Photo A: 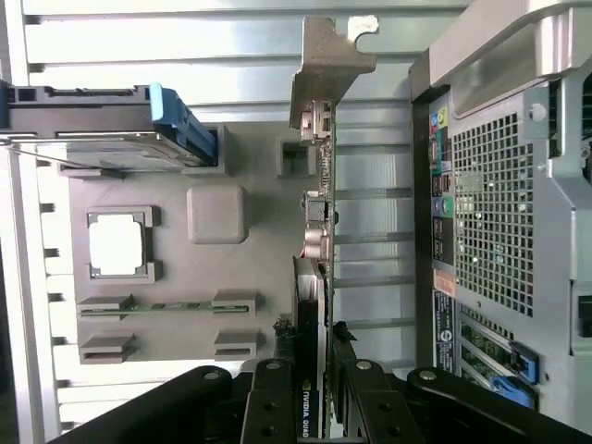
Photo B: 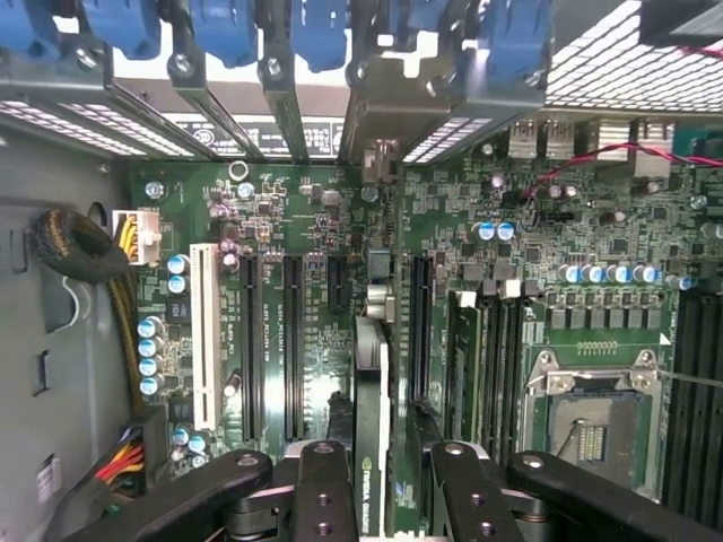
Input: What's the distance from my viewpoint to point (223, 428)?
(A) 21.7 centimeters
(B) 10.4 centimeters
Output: A
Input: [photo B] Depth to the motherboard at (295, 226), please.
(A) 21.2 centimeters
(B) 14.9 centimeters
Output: A
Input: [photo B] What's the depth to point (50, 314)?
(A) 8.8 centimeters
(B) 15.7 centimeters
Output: B
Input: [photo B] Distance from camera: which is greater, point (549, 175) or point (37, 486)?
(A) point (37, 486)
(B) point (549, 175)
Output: B
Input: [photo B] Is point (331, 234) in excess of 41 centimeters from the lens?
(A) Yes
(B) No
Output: B
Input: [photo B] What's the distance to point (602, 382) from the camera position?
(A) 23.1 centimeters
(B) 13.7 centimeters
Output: A
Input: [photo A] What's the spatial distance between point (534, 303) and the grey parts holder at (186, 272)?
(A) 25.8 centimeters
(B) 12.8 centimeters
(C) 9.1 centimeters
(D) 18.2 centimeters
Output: A
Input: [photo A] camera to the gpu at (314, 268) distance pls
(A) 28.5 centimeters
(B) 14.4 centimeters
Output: B
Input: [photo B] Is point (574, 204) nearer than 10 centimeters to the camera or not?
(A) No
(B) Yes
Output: A
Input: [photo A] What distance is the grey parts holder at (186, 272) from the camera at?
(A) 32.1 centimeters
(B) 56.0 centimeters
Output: A
